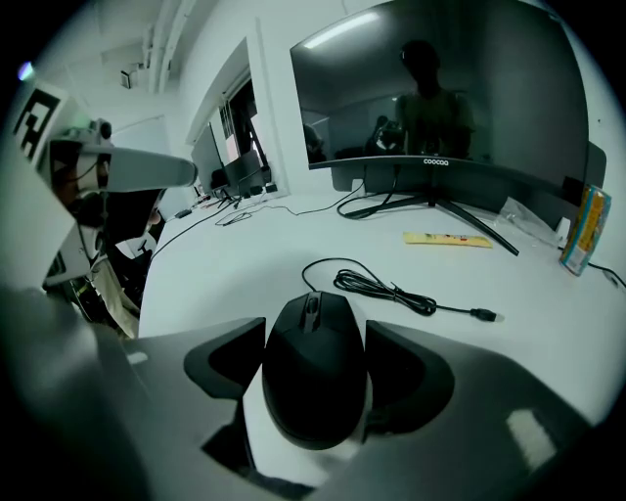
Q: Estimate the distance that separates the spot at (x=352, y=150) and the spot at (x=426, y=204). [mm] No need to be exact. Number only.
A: 225
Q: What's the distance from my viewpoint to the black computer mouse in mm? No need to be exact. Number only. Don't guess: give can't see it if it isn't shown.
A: 72
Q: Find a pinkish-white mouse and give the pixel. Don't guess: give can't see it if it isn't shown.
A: can't see it
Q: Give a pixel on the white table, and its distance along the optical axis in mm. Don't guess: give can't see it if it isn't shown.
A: (x=244, y=263), 223mm
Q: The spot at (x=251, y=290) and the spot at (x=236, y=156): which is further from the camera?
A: spot at (x=236, y=156)
